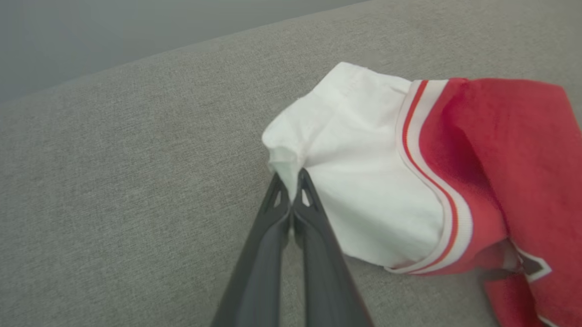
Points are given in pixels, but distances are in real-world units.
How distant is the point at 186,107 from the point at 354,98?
0.140 meters

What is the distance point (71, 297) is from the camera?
0.461ft

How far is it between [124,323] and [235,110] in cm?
16.4

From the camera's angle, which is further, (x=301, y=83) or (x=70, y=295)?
(x=301, y=83)

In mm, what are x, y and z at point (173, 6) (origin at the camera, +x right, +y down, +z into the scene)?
(-196, -262, 387)

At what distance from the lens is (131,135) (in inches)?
7.43

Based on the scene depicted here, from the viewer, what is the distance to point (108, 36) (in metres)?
0.387

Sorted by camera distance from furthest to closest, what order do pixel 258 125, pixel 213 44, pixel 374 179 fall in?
pixel 213 44 → pixel 258 125 → pixel 374 179

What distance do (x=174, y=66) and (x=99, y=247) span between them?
0.559ft

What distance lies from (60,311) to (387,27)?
0.377 metres

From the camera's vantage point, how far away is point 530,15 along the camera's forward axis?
311 mm

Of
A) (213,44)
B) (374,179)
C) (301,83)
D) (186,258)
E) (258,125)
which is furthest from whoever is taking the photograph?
(213,44)

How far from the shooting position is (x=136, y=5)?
363mm

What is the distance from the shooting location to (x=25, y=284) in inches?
5.54

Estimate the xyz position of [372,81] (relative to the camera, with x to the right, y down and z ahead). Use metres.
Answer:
(0.052, -0.053, 0.157)

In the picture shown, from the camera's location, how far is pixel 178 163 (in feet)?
0.591

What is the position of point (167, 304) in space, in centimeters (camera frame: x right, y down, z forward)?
(-7.5, 8.6, 14.4)

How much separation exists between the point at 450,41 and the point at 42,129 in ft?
1.338

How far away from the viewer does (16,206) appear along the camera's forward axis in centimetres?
15.9

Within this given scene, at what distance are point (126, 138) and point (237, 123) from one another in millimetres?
89

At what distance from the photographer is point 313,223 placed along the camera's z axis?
76 millimetres

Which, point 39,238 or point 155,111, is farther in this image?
point 155,111
